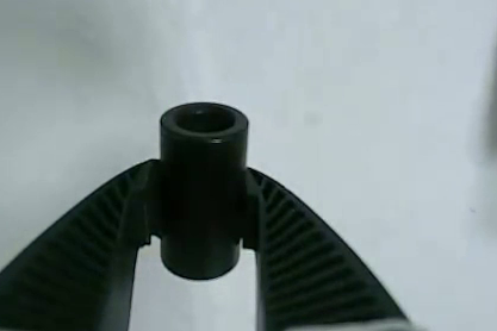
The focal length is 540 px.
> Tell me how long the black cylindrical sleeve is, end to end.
Approx. 1.7 inches.
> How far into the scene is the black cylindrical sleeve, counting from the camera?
Approx. 4.8 inches.
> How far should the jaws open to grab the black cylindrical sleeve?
Approx. 0.8 inches.
